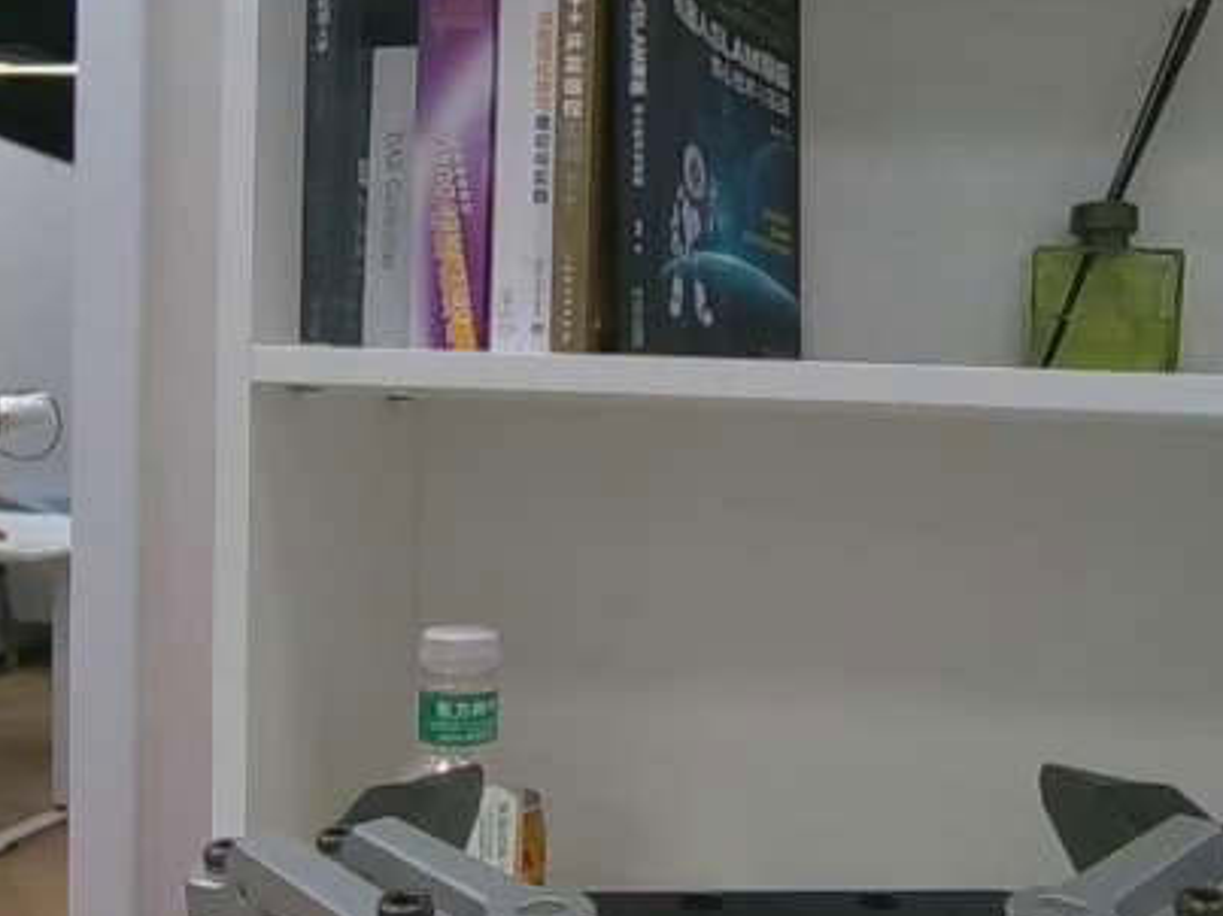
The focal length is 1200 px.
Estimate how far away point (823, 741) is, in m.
0.801
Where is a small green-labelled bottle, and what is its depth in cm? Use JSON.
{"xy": [1118, 323], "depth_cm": 72.9}
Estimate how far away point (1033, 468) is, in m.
0.775
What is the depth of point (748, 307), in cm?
70.3
